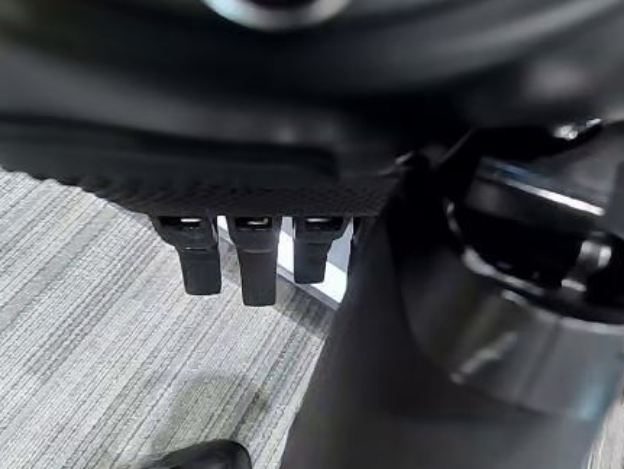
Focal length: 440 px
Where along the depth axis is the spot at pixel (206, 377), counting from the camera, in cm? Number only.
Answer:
62.2
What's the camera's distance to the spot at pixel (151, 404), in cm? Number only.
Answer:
58.9
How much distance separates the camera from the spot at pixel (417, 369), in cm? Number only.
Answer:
6.4
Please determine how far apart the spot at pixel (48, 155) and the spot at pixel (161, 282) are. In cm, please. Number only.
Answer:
62.5
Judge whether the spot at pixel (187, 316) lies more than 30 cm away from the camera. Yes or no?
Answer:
yes
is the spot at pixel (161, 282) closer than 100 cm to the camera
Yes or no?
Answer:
yes
